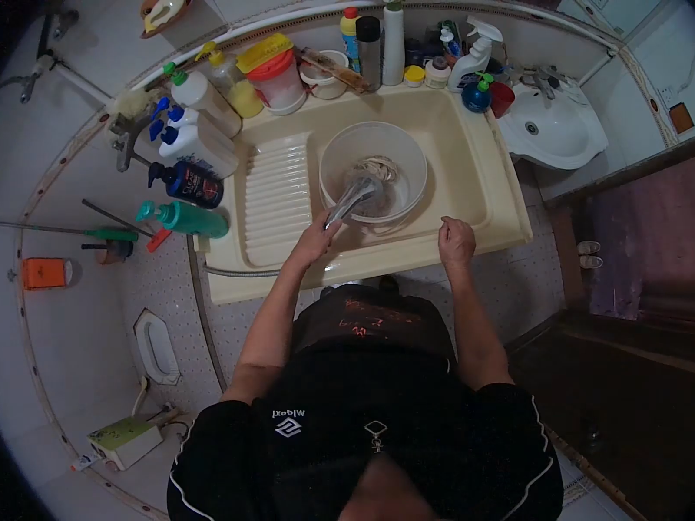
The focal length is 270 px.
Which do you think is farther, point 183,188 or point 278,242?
point 278,242

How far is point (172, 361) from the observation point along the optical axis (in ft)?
4.264

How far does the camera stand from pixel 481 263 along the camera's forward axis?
4.137 feet

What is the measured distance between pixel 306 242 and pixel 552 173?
1.341 metres

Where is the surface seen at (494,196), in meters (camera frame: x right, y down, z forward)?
(0.352, -0.155, 0.561)

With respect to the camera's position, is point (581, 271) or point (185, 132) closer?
point (185, 132)

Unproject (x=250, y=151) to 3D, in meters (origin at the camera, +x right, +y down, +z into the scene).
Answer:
(-0.290, -0.318, 0.705)

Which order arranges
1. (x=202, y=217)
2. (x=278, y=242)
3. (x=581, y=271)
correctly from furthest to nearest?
(x=581, y=271) > (x=278, y=242) > (x=202, y=217)

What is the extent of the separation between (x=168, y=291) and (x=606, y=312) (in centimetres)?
290.9

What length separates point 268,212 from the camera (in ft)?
2.209

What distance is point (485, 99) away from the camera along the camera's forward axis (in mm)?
512

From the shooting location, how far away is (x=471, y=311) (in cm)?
44.5

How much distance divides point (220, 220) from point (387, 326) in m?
0.463

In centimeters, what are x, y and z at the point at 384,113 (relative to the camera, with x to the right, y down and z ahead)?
(11.1, -46.2, 74.3)

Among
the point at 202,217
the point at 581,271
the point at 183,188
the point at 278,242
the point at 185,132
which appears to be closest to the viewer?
the point at 185,132

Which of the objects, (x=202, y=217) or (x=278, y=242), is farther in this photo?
(x=278, y=242)

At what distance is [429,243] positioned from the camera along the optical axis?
700mm

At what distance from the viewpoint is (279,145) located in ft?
2.316

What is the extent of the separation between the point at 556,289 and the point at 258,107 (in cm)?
168.4

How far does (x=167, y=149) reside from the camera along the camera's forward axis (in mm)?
423

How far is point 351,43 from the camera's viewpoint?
0.462 m

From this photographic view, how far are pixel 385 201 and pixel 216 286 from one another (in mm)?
506

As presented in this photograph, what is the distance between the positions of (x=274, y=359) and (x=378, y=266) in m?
0.371
